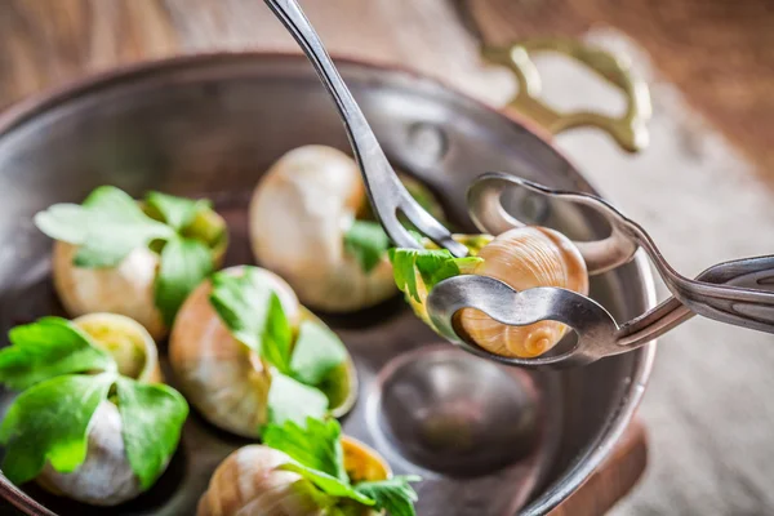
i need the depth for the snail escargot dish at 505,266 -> 271 mm
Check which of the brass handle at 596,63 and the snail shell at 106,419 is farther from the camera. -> The brass handle
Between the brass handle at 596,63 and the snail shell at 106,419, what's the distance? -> 157 mm
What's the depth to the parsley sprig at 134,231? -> 333 mm
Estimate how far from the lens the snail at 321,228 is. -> 344 mm
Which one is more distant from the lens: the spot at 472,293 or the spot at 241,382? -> The spot at 241,382
